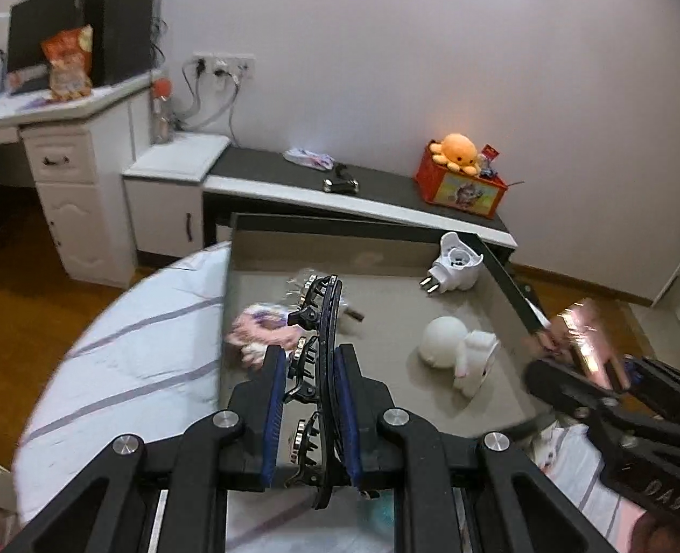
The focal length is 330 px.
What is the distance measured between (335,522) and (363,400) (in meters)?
0.16

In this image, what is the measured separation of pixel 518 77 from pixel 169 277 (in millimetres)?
1463

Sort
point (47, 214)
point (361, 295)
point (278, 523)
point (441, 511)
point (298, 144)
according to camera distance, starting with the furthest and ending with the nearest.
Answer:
point (298, 144)
point (47, 214)
point (361, 295)
point (278, 523)
point (441, 511)

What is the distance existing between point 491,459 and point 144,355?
252 mm

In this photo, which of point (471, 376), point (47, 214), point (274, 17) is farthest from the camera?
point (274, 17)

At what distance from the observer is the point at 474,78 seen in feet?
3.55

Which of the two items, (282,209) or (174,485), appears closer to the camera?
(174,485)

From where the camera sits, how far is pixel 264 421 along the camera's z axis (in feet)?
0.25

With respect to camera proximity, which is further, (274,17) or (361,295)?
(274,17)

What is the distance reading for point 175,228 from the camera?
3.539 feet

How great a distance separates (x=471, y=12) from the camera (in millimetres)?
890

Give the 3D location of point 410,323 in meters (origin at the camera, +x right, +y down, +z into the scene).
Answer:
(0.069, 0.046, 0.318)

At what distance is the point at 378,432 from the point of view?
2.91 inches

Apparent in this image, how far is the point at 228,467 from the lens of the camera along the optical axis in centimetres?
6.2

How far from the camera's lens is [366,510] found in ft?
0.60

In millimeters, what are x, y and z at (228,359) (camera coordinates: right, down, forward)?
(-81, 62, 228)

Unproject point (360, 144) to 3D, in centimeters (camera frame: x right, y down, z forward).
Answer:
(9.2, -53.9, 128.2)

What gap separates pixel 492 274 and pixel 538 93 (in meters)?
1.30

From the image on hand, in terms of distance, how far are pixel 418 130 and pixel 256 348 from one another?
1.26 metres

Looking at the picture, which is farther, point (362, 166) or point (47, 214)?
point (362, 166)

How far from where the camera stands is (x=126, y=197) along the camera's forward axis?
38.12 inches

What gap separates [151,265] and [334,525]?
129.2 centimetres

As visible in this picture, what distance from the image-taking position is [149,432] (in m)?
0.18
